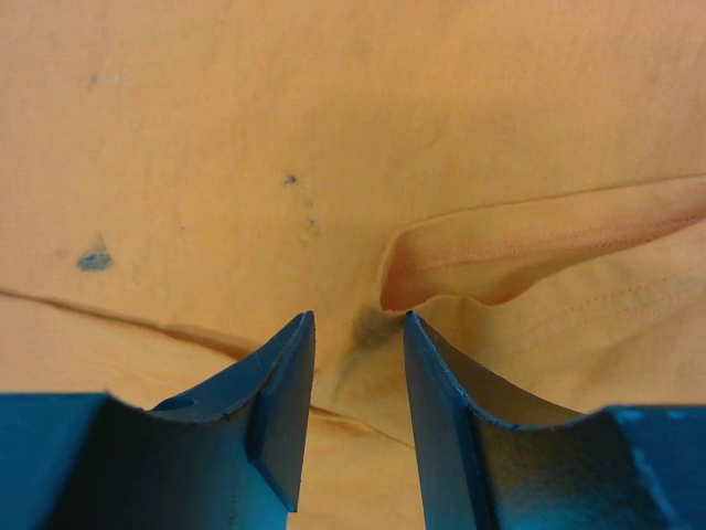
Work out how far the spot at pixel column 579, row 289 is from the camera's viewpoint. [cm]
Estimated at 16 cm.
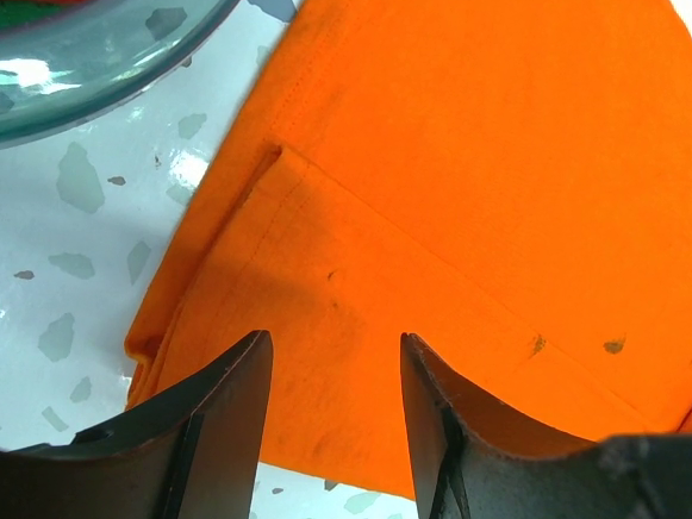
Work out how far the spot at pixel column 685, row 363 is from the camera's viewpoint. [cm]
Estimated at 35 cm.
